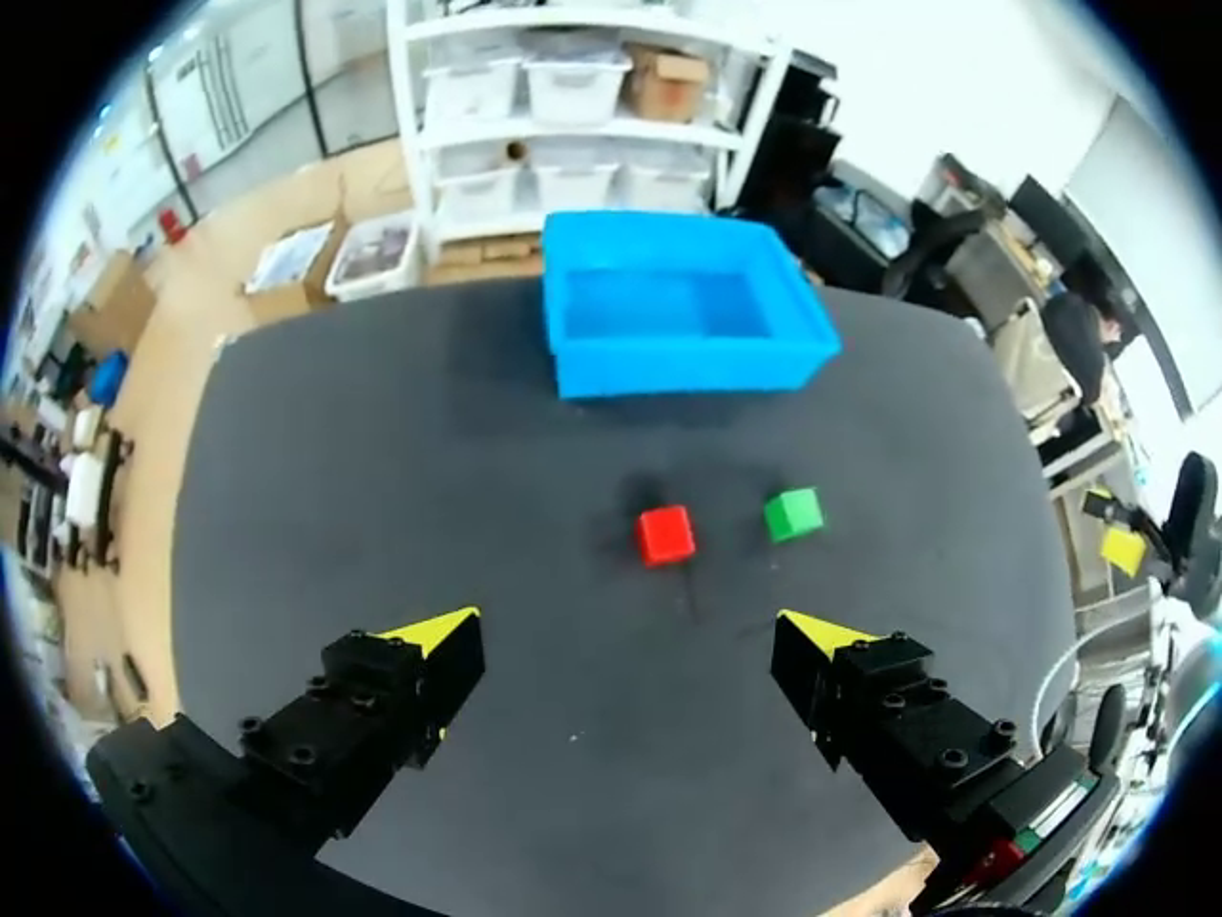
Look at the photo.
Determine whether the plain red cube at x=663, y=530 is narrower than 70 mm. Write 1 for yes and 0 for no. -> 1
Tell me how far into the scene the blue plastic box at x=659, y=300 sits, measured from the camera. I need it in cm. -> 36.6 cm
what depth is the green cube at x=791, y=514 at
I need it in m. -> 0.270 m
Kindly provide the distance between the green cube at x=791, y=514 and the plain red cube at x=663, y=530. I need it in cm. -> 9.6 cm
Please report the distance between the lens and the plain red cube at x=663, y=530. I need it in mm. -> 252 mm
